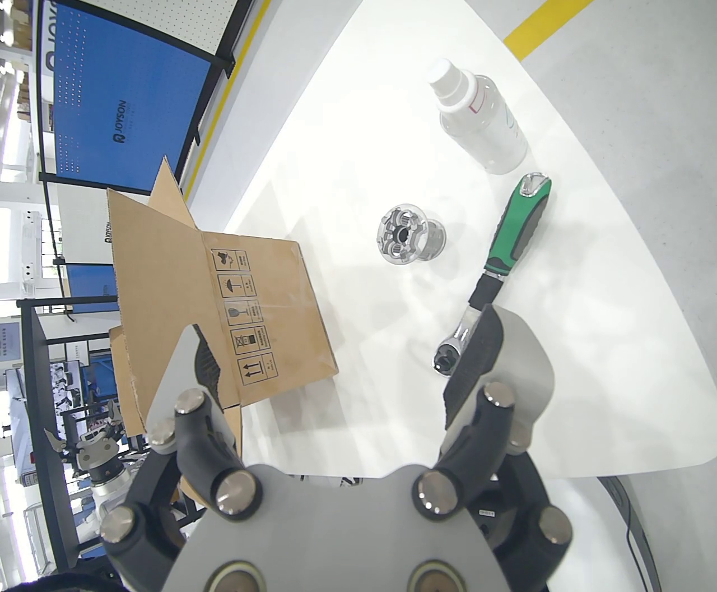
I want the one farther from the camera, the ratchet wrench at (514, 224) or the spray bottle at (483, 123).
The ratchet wrench is more distant.

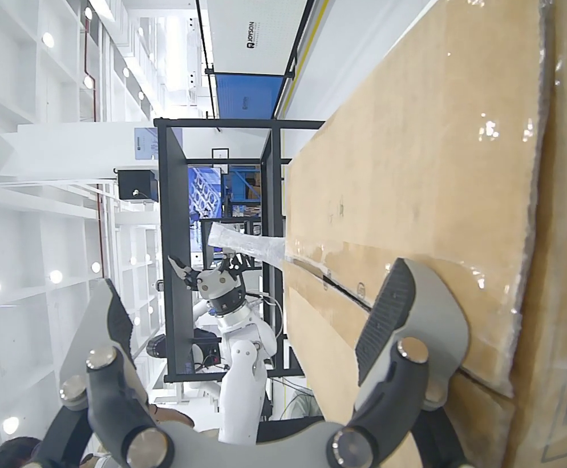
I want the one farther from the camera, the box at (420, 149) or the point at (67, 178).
The point at (67, 178) is more distant.

